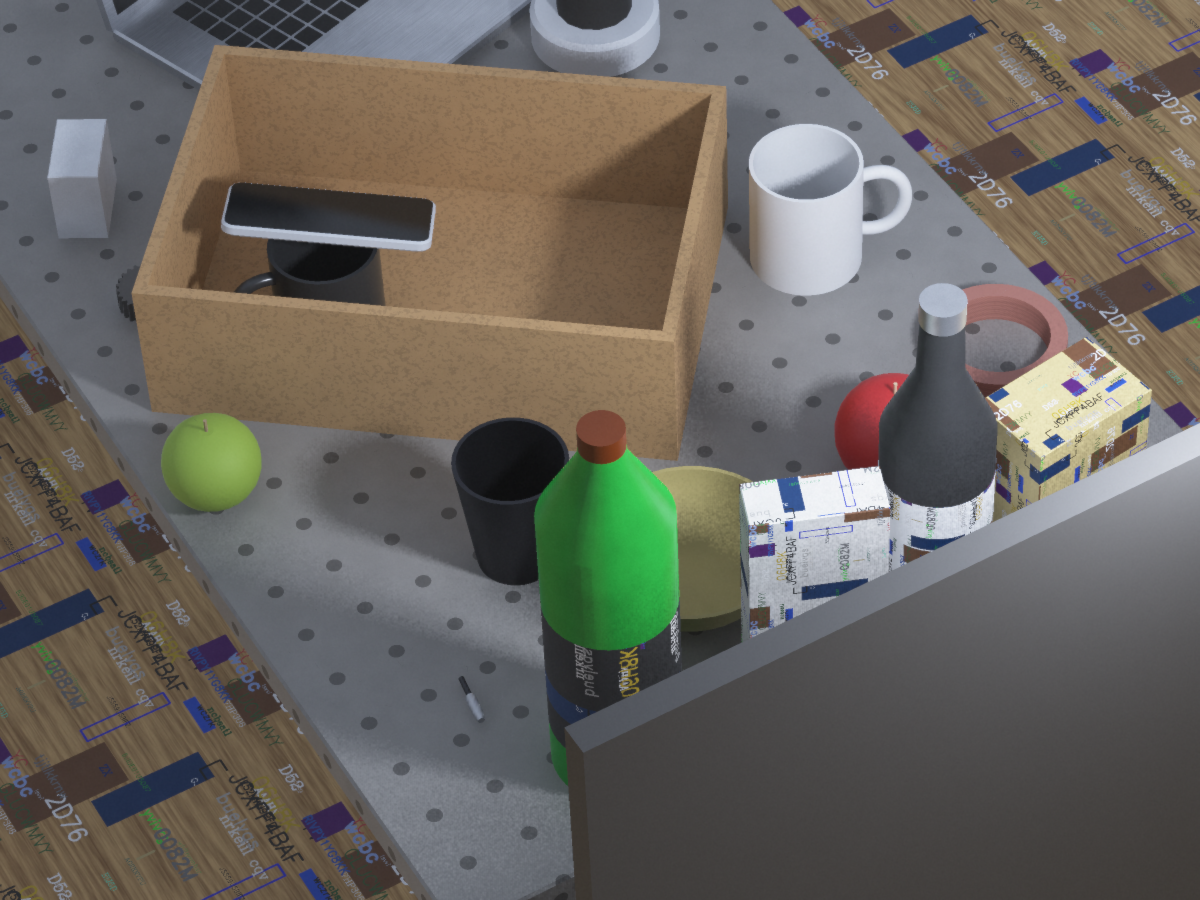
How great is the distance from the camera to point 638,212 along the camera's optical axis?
2.984m

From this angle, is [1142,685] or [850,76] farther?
[850,76]

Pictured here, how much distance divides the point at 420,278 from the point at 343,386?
6.33 inches

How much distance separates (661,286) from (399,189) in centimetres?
22.4

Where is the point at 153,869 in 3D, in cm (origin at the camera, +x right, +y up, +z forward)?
(-38.0, -35.7, 341.2)

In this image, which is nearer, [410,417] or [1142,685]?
[1142,685]

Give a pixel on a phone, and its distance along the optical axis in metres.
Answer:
(329, 217), 2.851 metres

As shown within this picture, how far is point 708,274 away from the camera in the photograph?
2.901m

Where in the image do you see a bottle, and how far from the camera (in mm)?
[605,579], 2450 mm

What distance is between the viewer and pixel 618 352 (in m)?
2.745

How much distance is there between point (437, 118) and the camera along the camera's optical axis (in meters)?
2.959

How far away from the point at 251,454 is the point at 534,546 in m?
0.215

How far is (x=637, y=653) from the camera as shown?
2.508 m

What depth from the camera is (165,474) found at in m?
2.774

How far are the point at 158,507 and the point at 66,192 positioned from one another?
28.6 centimetres

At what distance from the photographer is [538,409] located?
2.801 metres

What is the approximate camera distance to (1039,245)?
3.885 m

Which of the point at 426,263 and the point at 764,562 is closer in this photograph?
the point at 764,562

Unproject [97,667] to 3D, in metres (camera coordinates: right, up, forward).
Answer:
(-0.447, -0.193, 3.566)
